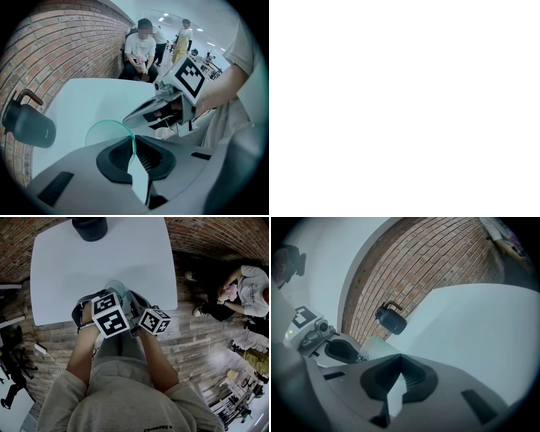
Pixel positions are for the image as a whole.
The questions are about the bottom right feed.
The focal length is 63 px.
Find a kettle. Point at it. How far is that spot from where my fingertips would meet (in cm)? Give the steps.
Where the fingertips would meet: at (399, 354), depth ≈ 10.7 cm
Kettle: at (391, 319), depth ≈ 38.5 cm
Forward = object depth - fingertip depth = 38.5 - 10.7 = 27.8 cm
Right of the fingertips ≈ -6.5 cm
Down from the fingertips ≈ -8.5 cm
Distance = √(forward² + right² + down²) = √(27.8² + (-6.5)² + (-8.5)²) = 29.8 cm
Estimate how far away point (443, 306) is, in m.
0.190
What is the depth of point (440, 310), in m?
0.192
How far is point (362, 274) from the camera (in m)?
0.460
